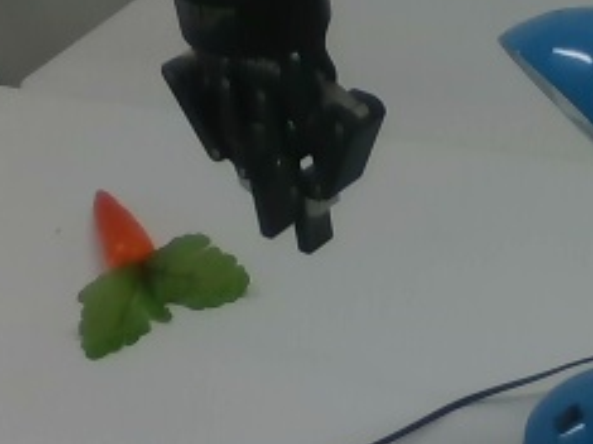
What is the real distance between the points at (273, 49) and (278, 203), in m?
0.125
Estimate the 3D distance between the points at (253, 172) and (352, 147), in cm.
8.1
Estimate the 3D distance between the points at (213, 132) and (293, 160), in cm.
6.1
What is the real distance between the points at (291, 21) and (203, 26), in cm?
4.2
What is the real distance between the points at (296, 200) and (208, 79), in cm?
7.9
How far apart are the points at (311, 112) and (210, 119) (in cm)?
7.8
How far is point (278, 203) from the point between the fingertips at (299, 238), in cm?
2.2
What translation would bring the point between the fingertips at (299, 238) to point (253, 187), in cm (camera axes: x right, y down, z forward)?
-2.2, -2.7, -1.8
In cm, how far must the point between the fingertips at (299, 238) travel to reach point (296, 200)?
4.1
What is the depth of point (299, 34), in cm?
73.7
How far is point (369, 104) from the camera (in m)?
0.754
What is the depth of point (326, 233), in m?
0.817
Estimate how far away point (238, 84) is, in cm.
77.5
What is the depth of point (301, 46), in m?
0.741
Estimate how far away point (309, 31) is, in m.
0.741
